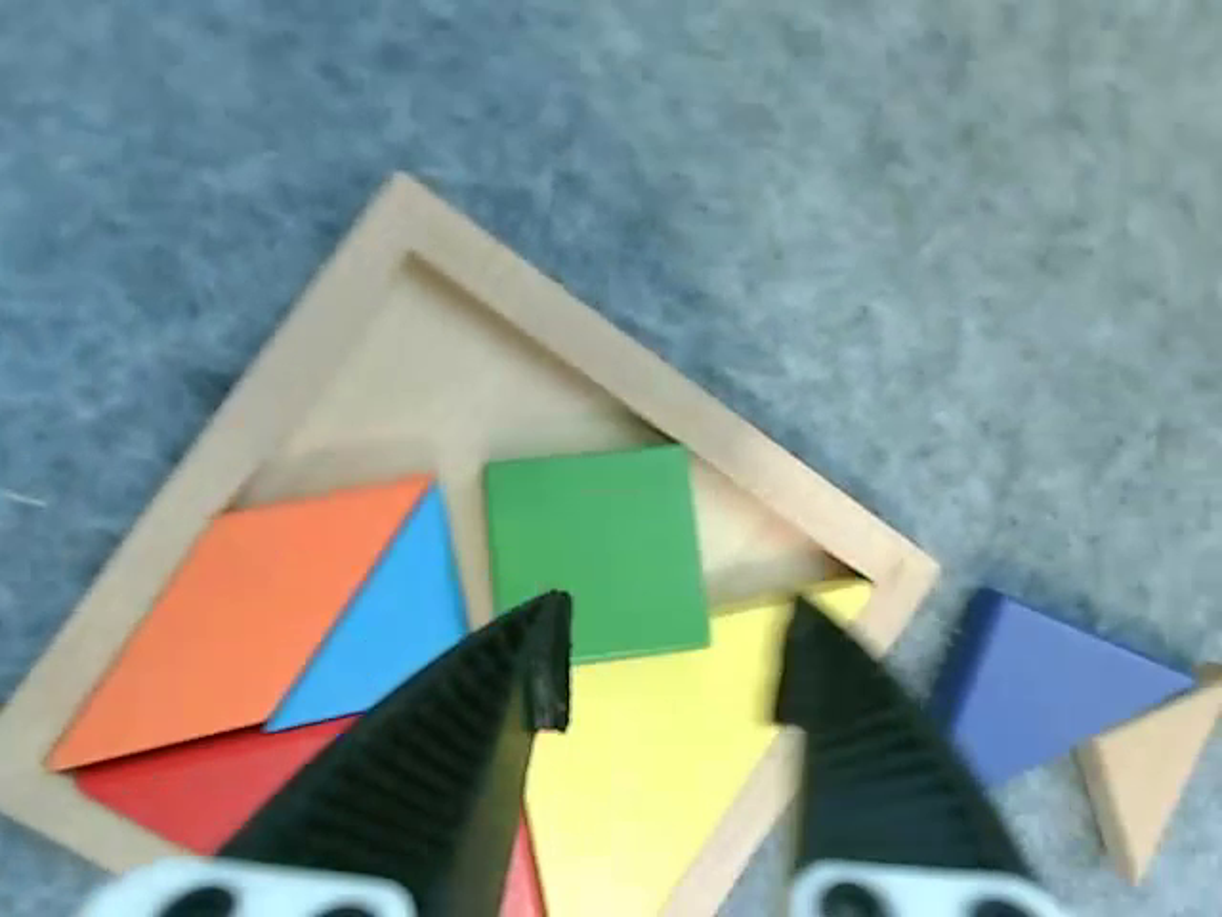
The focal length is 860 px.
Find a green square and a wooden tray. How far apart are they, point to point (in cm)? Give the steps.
Green square: at (596, 551), depth ~ 15.0 cm
Wooden tray: at (268, 394), depth ~ 14.1 cm
Difference in the image plane ~ 5.9 cm
Depth difference = 15.0 - 14.1 = 0.9 cm
Distance = sqrt(difference in the image plane**2 + depth difference**2) = sqrt(5.9**2 + 0.9**2) = 6.0 cm
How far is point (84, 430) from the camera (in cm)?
14.2
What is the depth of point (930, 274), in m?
0.168
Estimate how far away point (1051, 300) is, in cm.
17.3
